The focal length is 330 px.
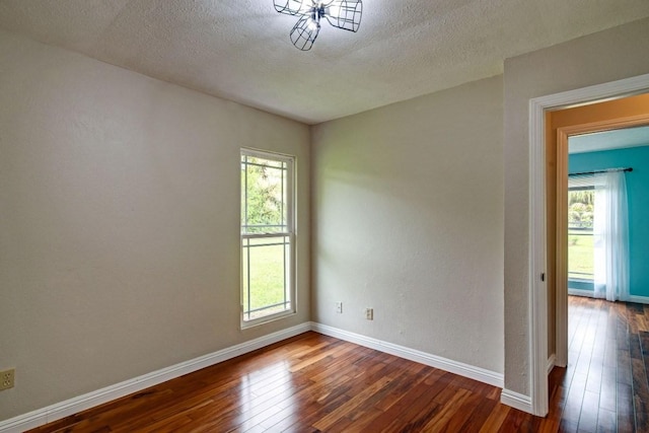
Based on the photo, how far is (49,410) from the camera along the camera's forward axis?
6.96 ft

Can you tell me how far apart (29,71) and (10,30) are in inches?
8.8

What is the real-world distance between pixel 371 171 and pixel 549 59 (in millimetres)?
1699

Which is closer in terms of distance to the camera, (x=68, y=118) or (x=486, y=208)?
(x=68, y=118)

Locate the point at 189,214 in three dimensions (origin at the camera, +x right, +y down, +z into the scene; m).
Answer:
(-1.18, -0.02, 2.86)

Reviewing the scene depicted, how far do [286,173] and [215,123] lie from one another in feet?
3.30

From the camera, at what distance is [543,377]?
2.19m

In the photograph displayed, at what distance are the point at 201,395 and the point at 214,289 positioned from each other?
890 millimetres

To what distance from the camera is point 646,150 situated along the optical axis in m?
5.23

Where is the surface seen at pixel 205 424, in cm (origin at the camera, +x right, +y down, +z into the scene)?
(-77, 134, 212)

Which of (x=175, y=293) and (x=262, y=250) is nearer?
(x=175, y=293)

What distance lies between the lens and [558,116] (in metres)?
2.96

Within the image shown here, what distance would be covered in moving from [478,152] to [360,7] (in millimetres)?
1560

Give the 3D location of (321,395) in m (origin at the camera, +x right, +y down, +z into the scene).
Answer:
(-0.02, 1.35, 2.46)

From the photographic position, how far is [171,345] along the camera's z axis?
274 cm

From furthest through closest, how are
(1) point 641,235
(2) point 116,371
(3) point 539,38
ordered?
(1) point 641,235 → (2) point 116,371 → (3) point 539,38

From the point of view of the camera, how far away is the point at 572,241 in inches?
237

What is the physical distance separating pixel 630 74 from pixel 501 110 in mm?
775

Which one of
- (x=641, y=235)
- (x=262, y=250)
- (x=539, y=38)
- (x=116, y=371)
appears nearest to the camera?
(x=539, y=38)

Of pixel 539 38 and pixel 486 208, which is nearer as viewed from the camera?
pixel 539 38

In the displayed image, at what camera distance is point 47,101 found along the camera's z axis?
2135 millimetres

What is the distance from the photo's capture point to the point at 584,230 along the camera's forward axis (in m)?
5.89

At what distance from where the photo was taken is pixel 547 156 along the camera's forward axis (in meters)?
2.45
